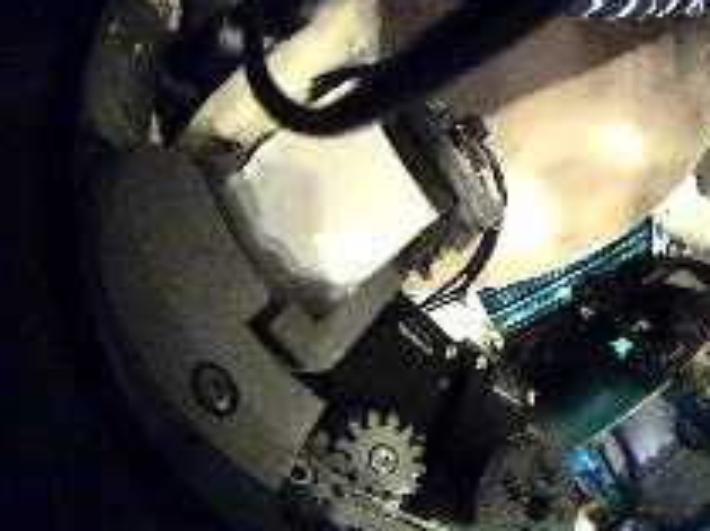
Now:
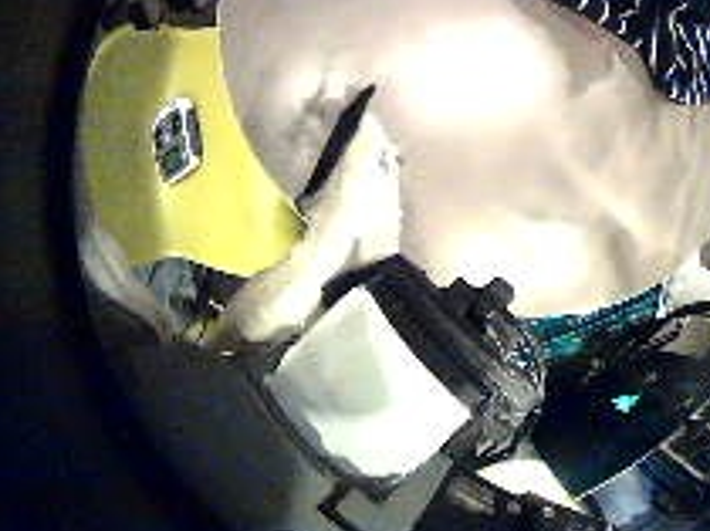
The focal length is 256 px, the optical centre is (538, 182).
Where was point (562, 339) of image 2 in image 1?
[547, 291]
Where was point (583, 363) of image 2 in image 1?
[572, 311]
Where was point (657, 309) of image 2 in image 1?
[651, 243]
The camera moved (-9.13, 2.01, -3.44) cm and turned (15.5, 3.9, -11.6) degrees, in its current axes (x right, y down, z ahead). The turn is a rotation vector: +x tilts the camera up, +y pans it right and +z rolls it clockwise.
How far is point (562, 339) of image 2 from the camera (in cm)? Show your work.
In image 1: (547, 291)
Lens distortion: too large to triangulate
Depth by eye ≈ 35.2 cm
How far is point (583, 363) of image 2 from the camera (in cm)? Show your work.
In image 1: (572, 311)
Lens distortion: too large to triangulate
Depth by eye ≈ 37.7 cm
